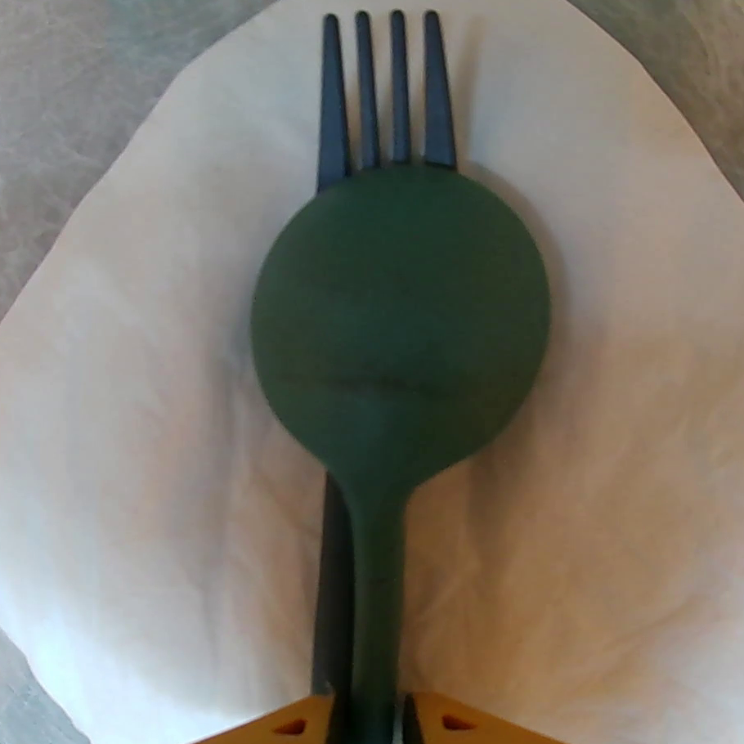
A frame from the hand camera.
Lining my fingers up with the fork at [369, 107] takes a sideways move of 1 mm to the left.
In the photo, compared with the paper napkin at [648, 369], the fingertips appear lower.
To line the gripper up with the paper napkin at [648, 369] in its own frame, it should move 41 mm to the right and 58 mm up.
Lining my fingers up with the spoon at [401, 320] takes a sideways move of 3 mm to the right.
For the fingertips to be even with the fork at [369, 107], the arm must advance 34 mm.
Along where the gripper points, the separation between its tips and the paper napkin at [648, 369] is 13 mm.
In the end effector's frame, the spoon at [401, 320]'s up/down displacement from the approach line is 63 mm up.
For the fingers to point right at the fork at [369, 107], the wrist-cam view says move up.
